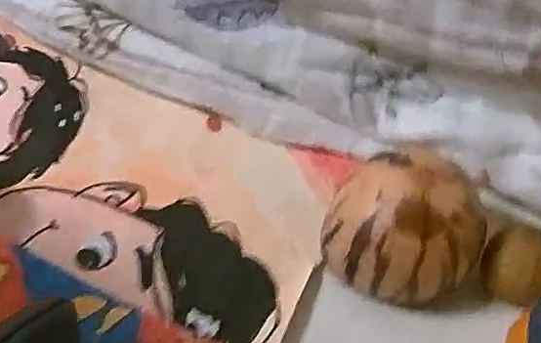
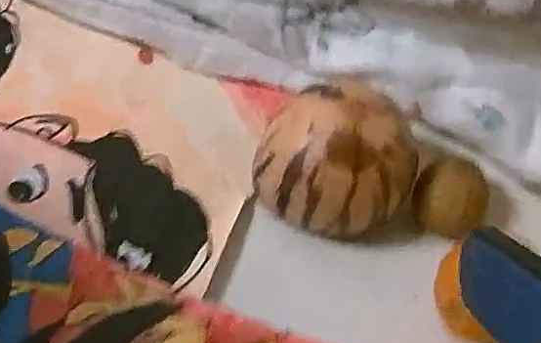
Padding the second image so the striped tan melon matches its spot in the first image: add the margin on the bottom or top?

Top

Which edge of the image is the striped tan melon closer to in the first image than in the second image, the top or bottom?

Bottom

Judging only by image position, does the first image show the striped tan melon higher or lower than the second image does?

Lower

